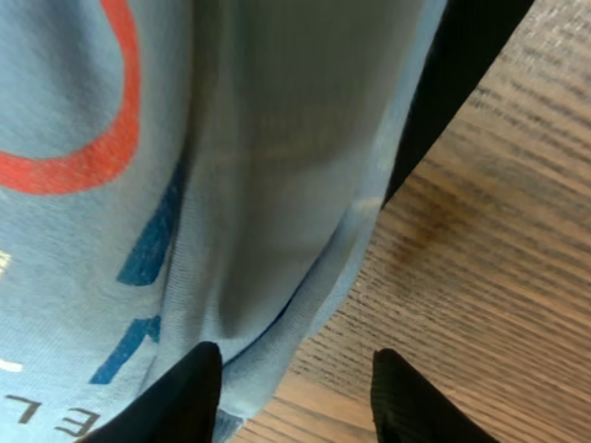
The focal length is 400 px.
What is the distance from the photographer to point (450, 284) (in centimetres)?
10.5

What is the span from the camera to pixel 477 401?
12.1 cm

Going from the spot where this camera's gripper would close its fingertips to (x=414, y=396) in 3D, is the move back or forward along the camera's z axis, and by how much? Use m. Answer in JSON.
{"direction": "back", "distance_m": 0.027}

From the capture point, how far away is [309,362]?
12.9cm

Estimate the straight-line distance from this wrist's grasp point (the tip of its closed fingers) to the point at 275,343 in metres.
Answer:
0.019

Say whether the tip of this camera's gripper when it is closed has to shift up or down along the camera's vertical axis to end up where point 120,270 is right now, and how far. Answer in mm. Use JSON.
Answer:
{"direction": "up", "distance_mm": 23}

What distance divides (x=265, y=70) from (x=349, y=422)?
0.392 feet

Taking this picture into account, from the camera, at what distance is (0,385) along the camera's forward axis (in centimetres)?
10.4

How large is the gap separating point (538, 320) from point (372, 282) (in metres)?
0.045

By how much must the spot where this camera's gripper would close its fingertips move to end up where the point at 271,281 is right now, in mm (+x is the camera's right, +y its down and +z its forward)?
(-6, -18, 9)

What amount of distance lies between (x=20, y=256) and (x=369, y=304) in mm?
86

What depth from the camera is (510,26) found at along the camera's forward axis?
0.076 metres

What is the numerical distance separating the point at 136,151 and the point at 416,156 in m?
0.060

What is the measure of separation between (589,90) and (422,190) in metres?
0.038

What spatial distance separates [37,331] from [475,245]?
0.107 meters

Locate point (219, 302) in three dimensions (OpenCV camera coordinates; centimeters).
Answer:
(-1.9, 2.1, 10.3)

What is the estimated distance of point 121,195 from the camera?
7.9cm

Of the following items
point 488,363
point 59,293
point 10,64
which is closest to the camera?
point 10,64

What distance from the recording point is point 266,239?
9.7 cm

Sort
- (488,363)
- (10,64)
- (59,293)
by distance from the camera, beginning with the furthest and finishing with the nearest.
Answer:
(488,363) → (59,293) → (10,64)

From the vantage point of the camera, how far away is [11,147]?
0.072 m

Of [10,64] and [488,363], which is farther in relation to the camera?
[488,363]

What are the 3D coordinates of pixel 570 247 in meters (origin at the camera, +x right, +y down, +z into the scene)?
(0.066, 0.006, 0.094)

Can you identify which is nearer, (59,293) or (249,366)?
(59,293)

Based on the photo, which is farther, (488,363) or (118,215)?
(488,363)

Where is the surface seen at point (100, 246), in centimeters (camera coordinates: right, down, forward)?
(-4.1, 0.5, 8.4)

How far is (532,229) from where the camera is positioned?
9.4cm
